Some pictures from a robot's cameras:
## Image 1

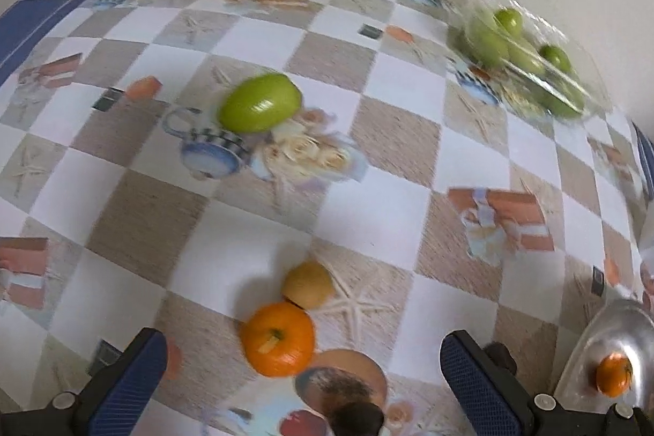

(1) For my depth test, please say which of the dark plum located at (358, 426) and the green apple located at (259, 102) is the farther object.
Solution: That would be the green apple.
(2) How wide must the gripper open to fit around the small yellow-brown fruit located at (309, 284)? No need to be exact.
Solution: Just about 1 inch.
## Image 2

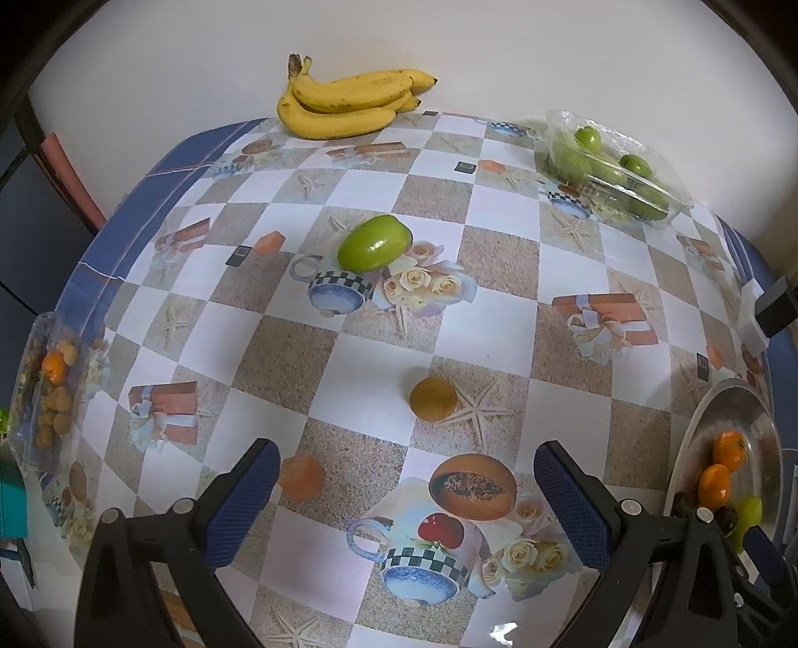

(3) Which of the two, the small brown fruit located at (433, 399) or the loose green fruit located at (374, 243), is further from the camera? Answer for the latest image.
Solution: The loose green fruit is the more distant one.
